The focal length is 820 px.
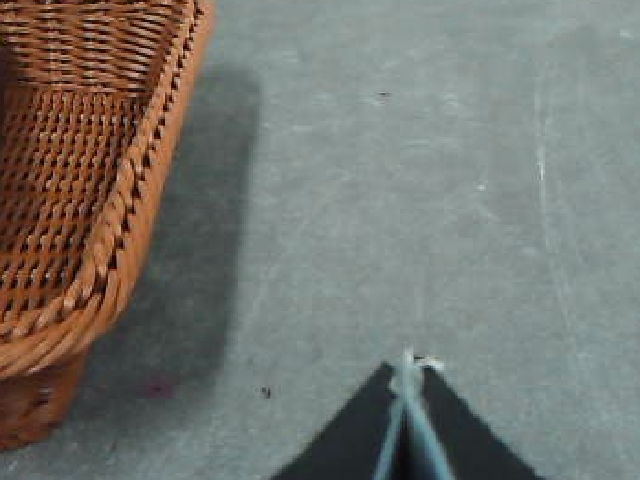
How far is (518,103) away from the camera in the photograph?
483mm

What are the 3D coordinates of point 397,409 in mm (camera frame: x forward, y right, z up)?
(109, 10, -22)

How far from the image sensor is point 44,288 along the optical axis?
0.32 meters

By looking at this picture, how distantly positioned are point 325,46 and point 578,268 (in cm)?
26.1

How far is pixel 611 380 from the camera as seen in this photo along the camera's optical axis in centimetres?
29.5

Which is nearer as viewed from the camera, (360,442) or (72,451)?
(360,442)

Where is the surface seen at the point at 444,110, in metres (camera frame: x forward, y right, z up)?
(0.470, 0.072, 0.075)

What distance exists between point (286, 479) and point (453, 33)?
51.8 centimetres

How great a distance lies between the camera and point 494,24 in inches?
23.20

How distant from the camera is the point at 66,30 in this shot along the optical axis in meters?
0.44

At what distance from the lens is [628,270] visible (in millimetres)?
349

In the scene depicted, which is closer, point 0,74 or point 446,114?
point 0,74

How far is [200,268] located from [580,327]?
0.15 m

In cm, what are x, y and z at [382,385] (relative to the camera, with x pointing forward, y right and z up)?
(11.7, 0.9, -2.1)

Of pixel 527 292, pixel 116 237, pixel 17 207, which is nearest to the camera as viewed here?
pixel 116 237

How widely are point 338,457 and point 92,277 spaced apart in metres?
0.16

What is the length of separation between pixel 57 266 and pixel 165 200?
0.07 metres

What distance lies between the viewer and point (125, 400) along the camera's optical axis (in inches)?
11.31

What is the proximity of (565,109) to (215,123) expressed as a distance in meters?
0.20

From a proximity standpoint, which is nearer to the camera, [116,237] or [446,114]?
[116,237]

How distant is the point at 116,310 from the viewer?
23.6 cm

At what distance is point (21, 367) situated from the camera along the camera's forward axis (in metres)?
0.22

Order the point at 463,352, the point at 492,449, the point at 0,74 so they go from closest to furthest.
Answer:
the point at 492,449
the point at 463,352
the point at 0,74
